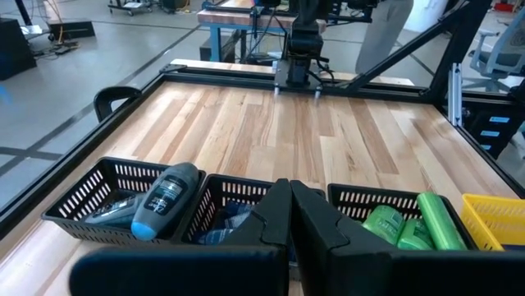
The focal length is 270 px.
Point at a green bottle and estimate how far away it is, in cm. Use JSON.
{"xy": [447, 239], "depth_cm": 28.9}
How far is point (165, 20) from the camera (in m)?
5.210
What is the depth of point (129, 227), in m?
0.320
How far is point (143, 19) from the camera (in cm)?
517.4
